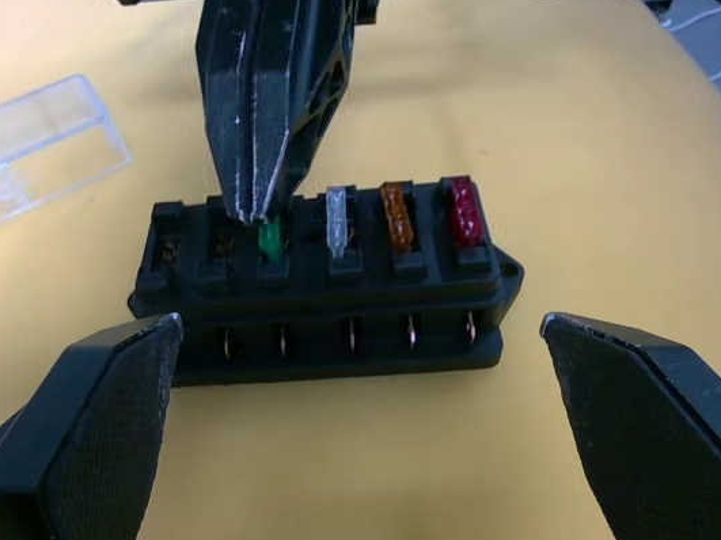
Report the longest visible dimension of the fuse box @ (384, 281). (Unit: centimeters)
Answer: 10.1cm
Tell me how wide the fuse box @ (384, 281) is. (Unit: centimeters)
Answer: 4.7cm
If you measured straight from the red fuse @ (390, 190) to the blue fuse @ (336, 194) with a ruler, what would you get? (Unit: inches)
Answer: 0.6in
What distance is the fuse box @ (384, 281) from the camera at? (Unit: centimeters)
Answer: 12.6cm
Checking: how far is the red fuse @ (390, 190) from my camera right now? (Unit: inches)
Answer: 5.4in
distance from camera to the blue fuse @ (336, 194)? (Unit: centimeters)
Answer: 13.1cm
